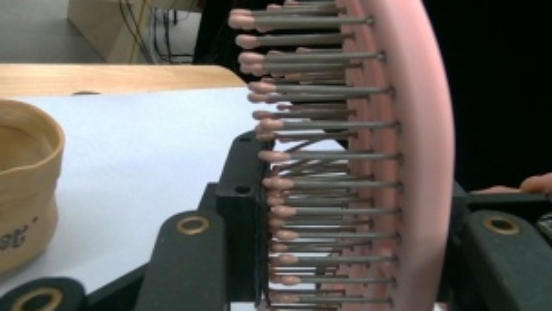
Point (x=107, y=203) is 0 centimetres above the table.
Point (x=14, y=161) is 5 centimetres above the table.
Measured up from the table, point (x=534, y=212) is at 14 centimetres.
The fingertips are 16 centimetres off the table.
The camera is 21 centimetres above the table.
